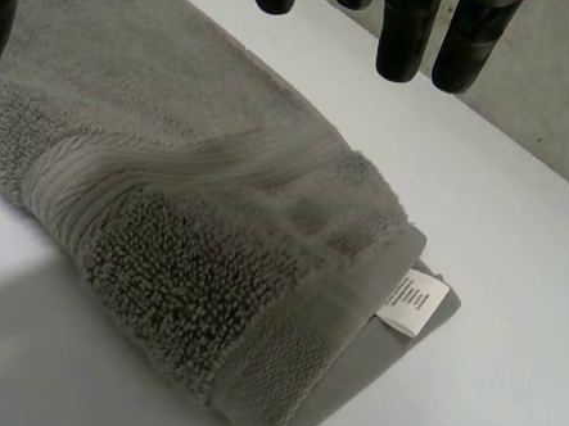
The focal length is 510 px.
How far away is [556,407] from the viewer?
306 mm

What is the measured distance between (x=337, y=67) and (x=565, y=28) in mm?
296

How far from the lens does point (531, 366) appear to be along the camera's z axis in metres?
0.320

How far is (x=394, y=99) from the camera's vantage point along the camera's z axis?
20.63 inches

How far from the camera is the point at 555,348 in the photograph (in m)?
0.347

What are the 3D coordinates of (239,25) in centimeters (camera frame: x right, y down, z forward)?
(-4.0, -16.6, 44.9)

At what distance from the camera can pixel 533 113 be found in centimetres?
64.7

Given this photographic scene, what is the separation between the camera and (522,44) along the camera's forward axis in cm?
63.0

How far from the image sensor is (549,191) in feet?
1.885

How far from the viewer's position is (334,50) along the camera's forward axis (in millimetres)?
536

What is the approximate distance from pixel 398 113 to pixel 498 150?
158 millimetres

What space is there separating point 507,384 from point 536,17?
481mm

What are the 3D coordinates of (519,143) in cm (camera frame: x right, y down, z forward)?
(29.4, -8.7, 66.3)

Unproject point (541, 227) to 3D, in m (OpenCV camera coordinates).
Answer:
(0.233, 0.014, 0.479)

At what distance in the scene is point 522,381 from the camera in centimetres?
30.6

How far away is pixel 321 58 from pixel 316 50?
1.3cm
